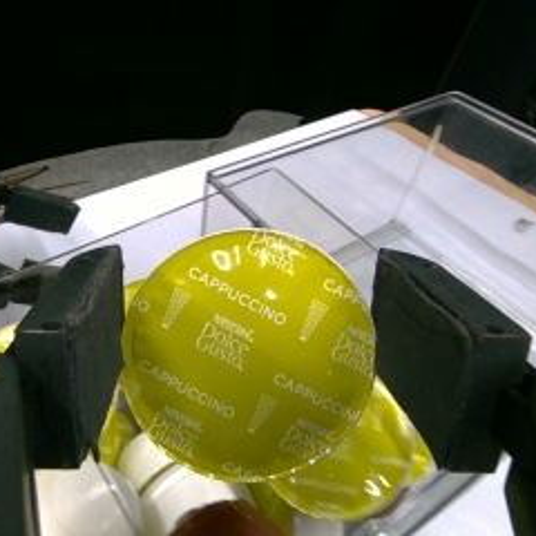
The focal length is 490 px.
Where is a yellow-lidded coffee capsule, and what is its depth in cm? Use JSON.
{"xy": [246, 336], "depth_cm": 8.6}
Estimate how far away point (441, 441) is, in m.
0.075
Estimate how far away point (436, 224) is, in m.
0.348
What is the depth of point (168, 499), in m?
0.165
